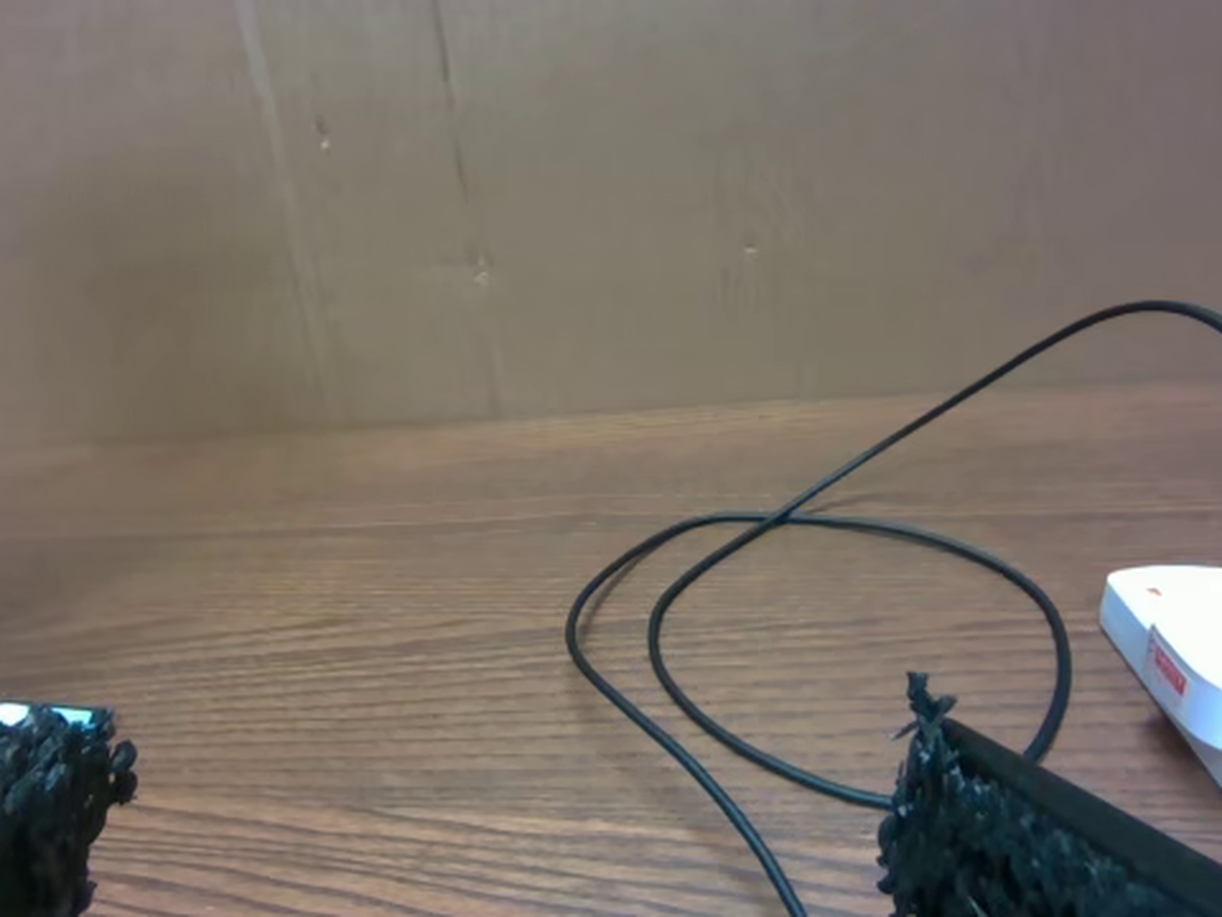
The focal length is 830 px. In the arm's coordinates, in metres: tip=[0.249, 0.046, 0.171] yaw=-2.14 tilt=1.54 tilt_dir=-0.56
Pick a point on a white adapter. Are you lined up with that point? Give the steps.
White adapter: at (1218, 635)
Where the gripper would land, going straight down: below the picture
Offset right in the picture ≈ 0.210 m
Offset up in the picture ≈ 0.141 m
Picture right, in the arm's axes = (cos(yaw), sin(yaw)) = (cos(-2.14), sin(-2.14)) = (-0.539, -0.842)
Picture up, in the arm's axes = (-sin(yaw), cos(yaw)) = (0.842, -0.539)
Move = offset right · picture right + offset up · picture up = 0.210 · (-0.539, -0.842) + 0.141 · (0.842, -0.539) = (0.006, -0.253) m
Target = tip + move = (0.249, 0.046) + (0.006, -0.253) = (0.255, -0.207) m
Distance to move = √(0.006² + (-0.253)²) = 0.253 m
Lined up (within 0.02 m)? 0.253 ≥ 0.02, so no
